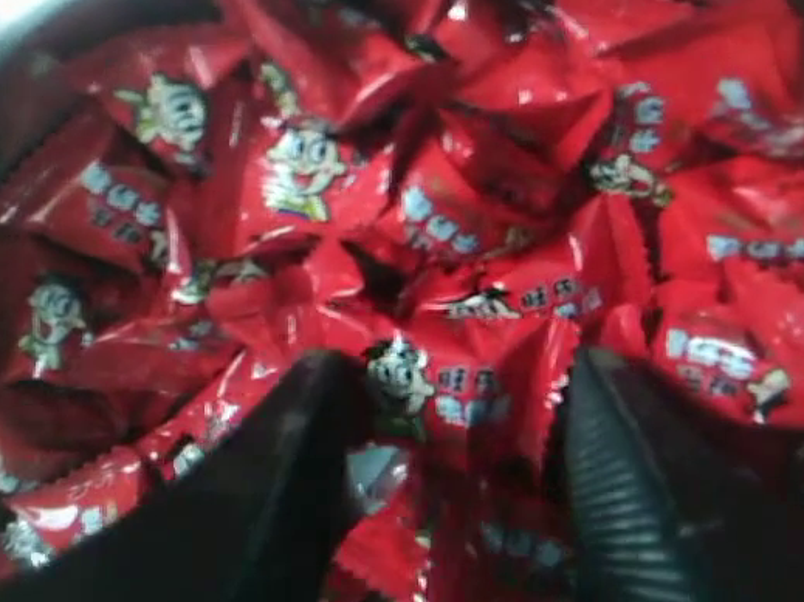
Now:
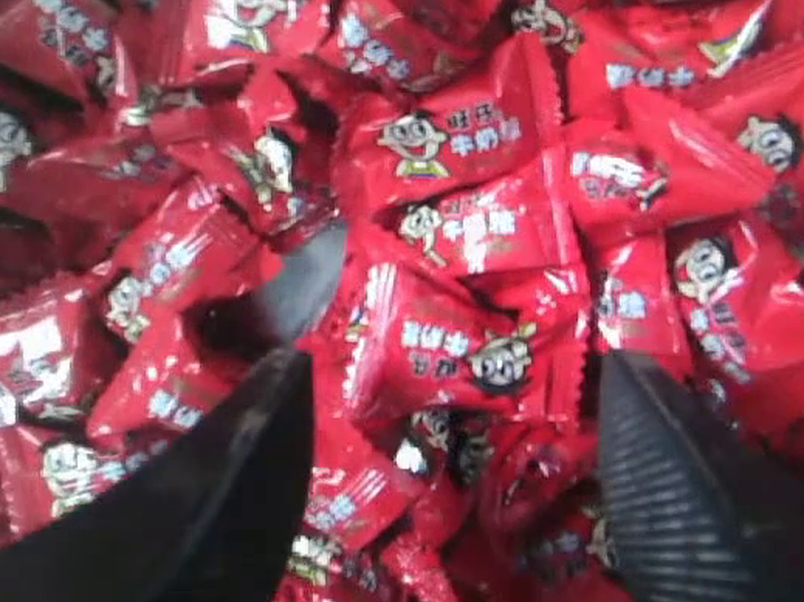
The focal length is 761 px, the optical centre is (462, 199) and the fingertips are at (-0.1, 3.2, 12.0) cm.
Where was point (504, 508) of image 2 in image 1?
out of view
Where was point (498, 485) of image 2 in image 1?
out of view
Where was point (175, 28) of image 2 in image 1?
[228, 200]
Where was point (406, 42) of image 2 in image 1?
[475, 218]
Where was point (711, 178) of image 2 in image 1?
out of view
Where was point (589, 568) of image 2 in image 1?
out of view
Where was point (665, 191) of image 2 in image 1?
[784, 401]
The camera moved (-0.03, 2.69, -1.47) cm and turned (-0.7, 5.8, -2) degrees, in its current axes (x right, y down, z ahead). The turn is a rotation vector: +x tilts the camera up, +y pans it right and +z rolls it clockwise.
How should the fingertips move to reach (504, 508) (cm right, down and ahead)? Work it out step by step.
In image 1: out of view, so can't triangulate
Estimated depth ≈ 13.1 cm
Right of the camera = (x - centre x) * depth / focal length = (504 - 462) * 13.1 / 761 = 0.7 cm
Down from the camera = (y - centre y) * depth / focal length = (508 - 199) * 13.1 / 761 = 5.3 cm
From the fingertips = (right, down, depth) - fingertips = (0.7, 5.3, 13.1) - (-0.1, 3.2, 12.0) = (0.8, 2.1, 1.1) cm
Is that point where the fingertips would close? no
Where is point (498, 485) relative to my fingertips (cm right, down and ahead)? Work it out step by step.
In image 1: out of view, so can't triangulate
Estimated depth ≈ 13.2 cm
Right of the camera = (x - centre x) * depth / focal length = (498 - 462) * 13.2 / 761 = 0.6 cm
Down from the camera = (y - centre y) * depth / focal length = (485 - 199) * 13.2 / 761 = 5.0 cm
From the fingertips = (right, down, depth) - fingertips = (0.6, 5.0, 13.2) - (-0.1, 3.2, 12.0) = (0.7, 1.8, 1.2) cm
Is that point where the fingertips would close? no
